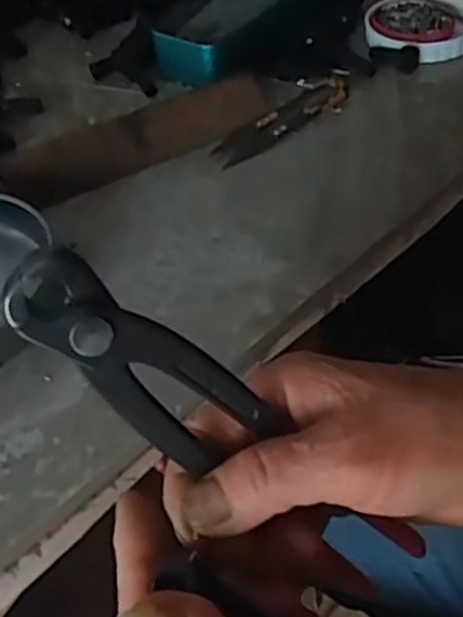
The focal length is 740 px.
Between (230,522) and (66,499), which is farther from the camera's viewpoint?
(66,499)

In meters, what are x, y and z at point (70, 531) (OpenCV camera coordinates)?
(-0.070, 0.098, 0.329)

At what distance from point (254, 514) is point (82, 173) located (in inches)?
12.14

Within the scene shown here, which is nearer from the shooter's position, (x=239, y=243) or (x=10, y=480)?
(x=10, y=480)

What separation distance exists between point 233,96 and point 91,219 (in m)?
0.14

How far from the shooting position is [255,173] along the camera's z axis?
0.47 m

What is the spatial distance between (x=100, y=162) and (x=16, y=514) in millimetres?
243

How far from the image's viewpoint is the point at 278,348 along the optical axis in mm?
395

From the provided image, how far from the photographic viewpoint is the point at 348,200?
0.45 metres

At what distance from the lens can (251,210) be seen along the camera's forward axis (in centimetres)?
44.6

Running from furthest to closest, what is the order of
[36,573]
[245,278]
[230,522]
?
[245,278], [36,573], [230,522]

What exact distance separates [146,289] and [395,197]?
16.4 cm

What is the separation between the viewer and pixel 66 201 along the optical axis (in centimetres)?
47.6

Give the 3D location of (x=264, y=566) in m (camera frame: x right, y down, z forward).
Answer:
(0.012, 0.090, 0.256)

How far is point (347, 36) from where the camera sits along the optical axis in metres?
0.57

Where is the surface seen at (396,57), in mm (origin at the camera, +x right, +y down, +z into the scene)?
(124, -188, 549)

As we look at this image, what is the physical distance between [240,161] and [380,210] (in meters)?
0.10

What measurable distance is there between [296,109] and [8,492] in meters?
0.32

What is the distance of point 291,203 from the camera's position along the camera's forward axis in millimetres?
447

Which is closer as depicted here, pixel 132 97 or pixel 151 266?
pixel 151 266

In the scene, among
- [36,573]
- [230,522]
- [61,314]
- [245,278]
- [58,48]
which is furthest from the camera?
[58,48]

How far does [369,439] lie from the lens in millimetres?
227

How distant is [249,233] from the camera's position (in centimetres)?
43.3
